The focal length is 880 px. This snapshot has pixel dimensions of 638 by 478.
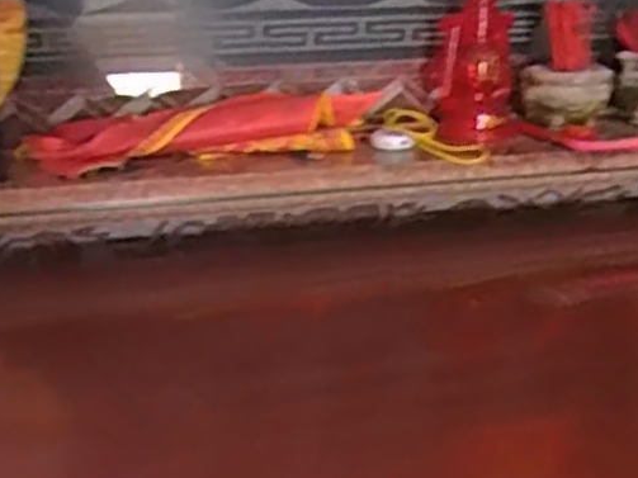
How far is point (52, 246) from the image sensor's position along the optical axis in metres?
0.943

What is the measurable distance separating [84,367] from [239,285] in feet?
0.625

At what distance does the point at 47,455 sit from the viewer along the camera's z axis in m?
1.019

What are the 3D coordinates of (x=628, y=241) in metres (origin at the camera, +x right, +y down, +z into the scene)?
(0.343, 0.003, 0.982)

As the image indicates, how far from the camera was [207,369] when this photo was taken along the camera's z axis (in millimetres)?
1043

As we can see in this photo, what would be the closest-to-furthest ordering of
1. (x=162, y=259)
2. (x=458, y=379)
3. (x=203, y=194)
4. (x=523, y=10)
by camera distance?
(x=203, y=194) → (x=162, y=259) → (x=523, y=10) → (x=458, y=379)

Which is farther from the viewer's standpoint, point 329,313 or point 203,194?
point 329,313

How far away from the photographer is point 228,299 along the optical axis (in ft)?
3.271

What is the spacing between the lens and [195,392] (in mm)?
1055

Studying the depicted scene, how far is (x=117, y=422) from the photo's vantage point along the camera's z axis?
1034mm

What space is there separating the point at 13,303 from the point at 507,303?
1.918 feet

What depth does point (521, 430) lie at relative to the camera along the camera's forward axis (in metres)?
1.197

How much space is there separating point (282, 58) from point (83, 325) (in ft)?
1.193

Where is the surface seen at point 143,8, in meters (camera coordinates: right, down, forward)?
(-0.191, -0.251, 0.960)

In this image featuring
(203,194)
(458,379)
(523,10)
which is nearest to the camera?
(203,194)

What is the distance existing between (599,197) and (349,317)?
0.332 metres

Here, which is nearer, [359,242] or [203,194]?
[203,194]

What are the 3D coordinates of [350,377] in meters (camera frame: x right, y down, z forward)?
(0.040, 0.174, 1.116)

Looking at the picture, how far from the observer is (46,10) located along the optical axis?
910 mm

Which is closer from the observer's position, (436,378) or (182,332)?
(182,332)

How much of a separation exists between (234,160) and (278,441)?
0.411m

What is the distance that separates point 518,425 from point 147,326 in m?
0.534

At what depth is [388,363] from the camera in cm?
111.9
